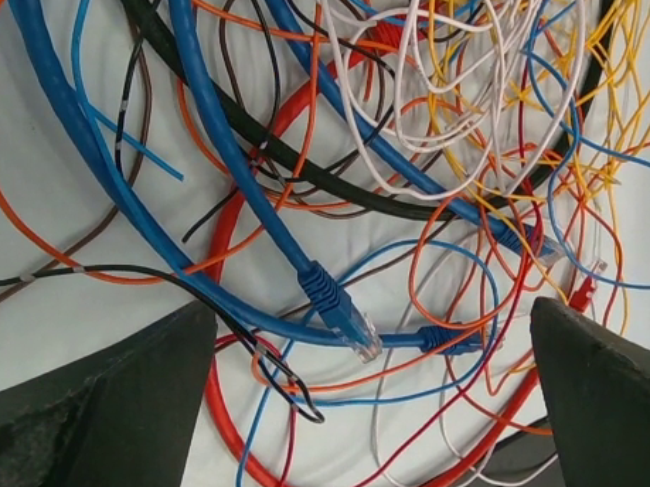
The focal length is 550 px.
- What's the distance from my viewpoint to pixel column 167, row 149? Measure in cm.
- 17.6 centimetres
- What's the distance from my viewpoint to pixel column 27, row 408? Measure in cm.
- 8.2 centimetres
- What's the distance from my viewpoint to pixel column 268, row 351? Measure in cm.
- 20.4 centimetres
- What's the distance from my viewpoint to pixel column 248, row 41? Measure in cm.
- 18.0 centimetres
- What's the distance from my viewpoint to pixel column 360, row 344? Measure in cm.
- 19.9 centimetres
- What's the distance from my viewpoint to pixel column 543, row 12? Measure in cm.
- 24.4 centimetres
